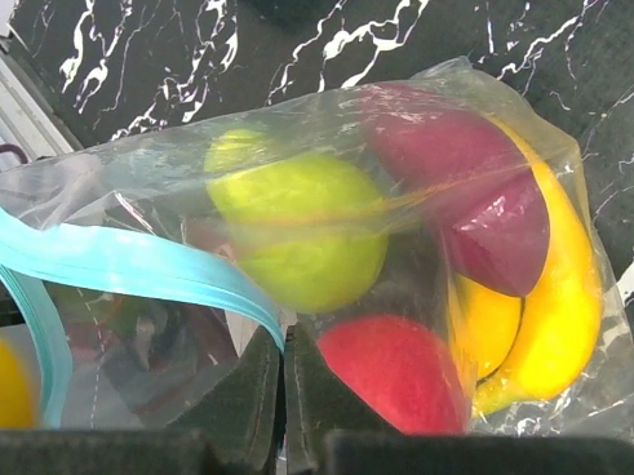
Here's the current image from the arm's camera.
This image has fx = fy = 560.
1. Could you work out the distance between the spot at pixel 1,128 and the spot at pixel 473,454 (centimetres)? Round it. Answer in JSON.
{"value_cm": 65}
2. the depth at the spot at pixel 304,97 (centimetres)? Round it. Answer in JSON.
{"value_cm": 34}
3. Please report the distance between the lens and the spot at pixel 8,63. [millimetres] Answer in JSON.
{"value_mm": 571}
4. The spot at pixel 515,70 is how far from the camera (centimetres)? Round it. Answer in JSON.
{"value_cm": 31}
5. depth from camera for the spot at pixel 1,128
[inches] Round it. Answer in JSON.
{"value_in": 23}
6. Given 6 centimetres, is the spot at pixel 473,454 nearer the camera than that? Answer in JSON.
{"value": true}
